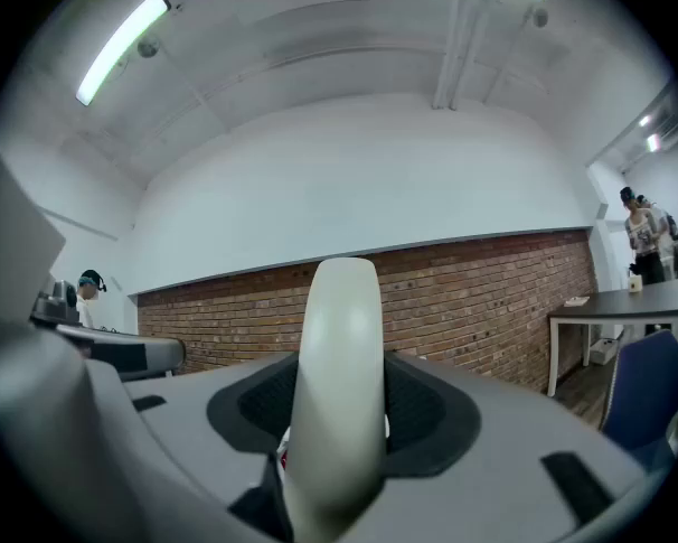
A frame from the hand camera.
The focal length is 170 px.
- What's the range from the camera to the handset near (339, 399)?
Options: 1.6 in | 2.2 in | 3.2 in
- 3.2 in
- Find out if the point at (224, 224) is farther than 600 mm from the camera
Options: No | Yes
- Yes
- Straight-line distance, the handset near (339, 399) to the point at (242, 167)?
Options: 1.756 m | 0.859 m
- 1.756 m
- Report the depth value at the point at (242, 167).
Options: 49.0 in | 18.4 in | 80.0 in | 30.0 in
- 49.0 in
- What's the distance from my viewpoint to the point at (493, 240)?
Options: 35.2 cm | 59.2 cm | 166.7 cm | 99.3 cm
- 99.3 cm
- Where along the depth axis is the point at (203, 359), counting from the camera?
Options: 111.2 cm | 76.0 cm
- 111.2 cm
